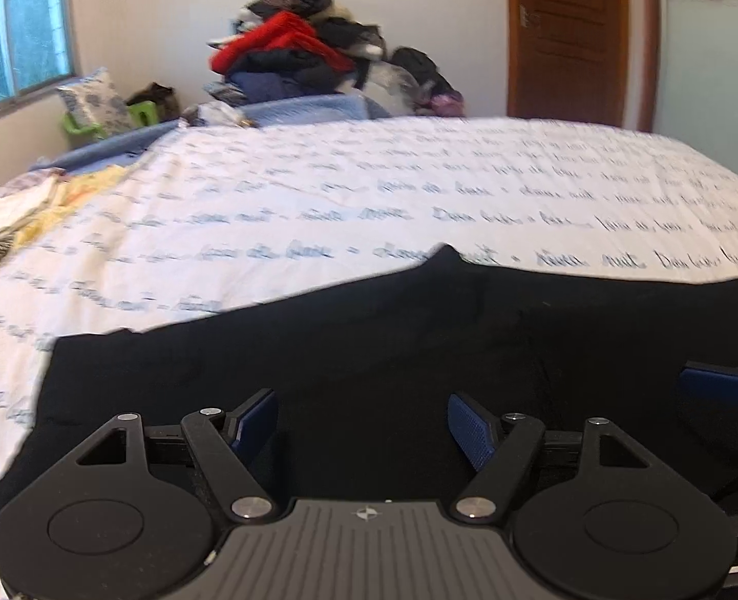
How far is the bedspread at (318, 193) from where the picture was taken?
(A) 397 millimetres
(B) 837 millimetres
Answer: (A) 397 millimetres
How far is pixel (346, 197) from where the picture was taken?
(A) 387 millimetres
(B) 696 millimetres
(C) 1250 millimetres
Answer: (A) 387 millimetres
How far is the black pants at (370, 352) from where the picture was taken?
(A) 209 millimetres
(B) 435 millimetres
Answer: (A) 209 millimetres
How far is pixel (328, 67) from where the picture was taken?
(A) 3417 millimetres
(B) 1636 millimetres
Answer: (B) 1636 millimetres
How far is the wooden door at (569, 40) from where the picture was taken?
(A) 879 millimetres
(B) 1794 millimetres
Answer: (B) 1794 millimetres
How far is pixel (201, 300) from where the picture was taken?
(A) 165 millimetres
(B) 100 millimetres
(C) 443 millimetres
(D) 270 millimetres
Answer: (D) 270 millimetres
